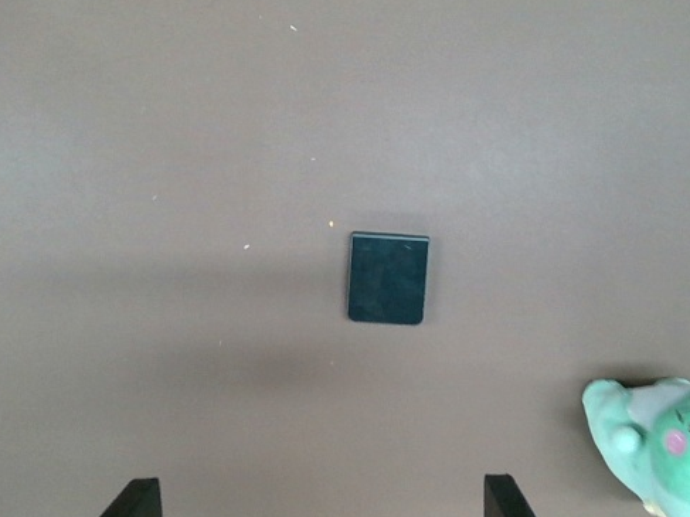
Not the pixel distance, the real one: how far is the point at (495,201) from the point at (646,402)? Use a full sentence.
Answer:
The estimated distance from the point at (646,402) to the point at (495,201) is 0.213 m.
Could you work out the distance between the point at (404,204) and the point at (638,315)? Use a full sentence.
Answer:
The actual distance between the point at (404,204) and the point at (638,315) is close to 0.242 m.
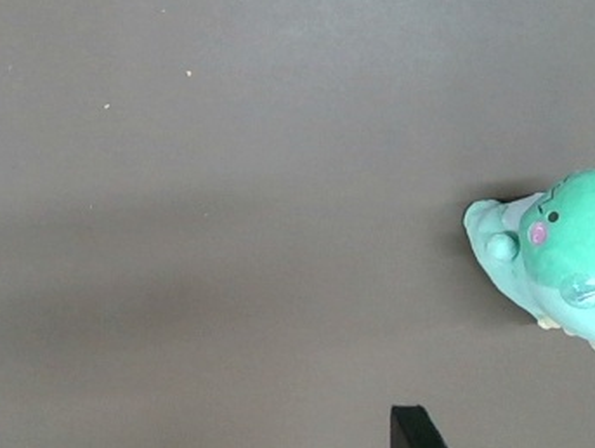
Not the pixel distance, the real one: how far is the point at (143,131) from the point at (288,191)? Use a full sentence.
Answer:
The estimated distance from the point at (288,191) to the point at (143,131) is 0.149 m.
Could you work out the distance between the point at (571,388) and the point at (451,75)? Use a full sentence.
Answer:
The actual distance between the point at (571,388) and the point at (451,75) is close to 0.326 m.
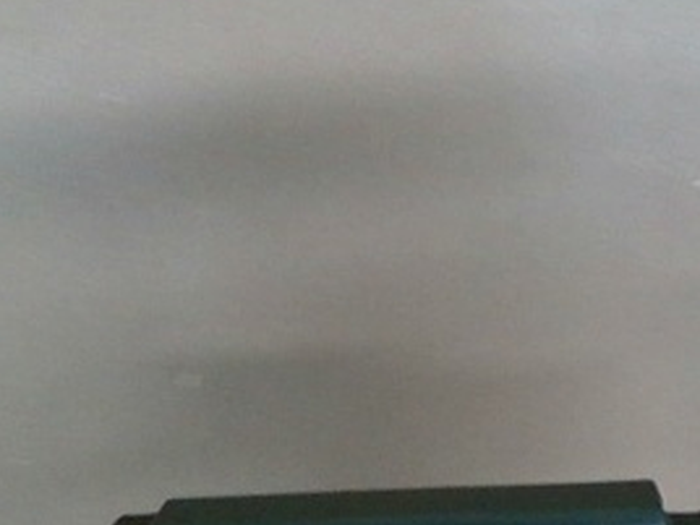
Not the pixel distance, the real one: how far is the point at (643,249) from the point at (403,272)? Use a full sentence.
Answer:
The estimated distance from the point at (403,272) to the point at (643,249) is 0.066 m.
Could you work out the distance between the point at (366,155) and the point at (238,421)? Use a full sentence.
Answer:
The actual distance between the point at (366,155) and the point at (238,421) is close to 0.085 m.
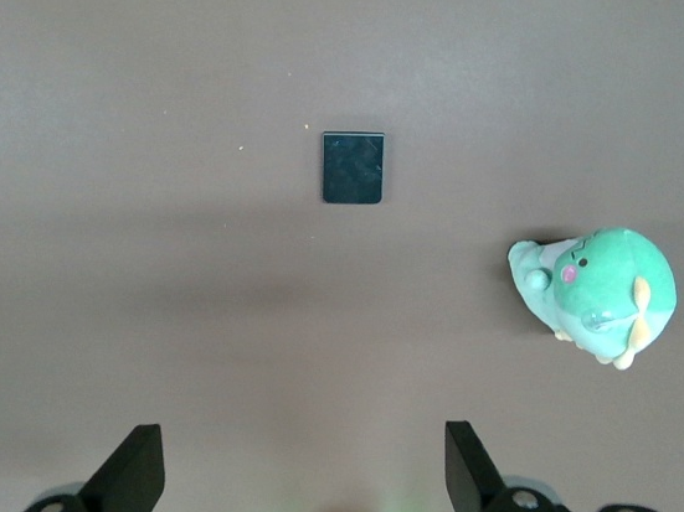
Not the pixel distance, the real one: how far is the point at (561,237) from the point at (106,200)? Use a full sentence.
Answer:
The estimated distance from the point at (106,200) to the point at (561,237) is 0.568 m.
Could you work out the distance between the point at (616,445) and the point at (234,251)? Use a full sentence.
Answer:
The actual distance between the point at (616,445) and the point at (234,251) is close to 0.581 m.
